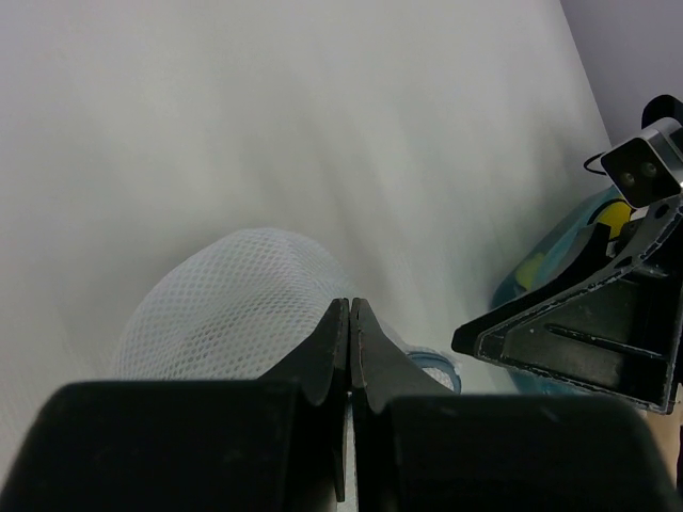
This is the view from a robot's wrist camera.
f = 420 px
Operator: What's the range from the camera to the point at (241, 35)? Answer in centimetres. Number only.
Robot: 35
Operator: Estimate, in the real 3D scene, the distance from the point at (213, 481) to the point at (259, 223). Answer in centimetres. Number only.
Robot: 31
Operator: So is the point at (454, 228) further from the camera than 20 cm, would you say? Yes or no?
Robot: yes
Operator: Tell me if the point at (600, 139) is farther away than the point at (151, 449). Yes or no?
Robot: yes
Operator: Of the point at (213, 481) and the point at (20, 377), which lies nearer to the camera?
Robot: point at (213, 481)
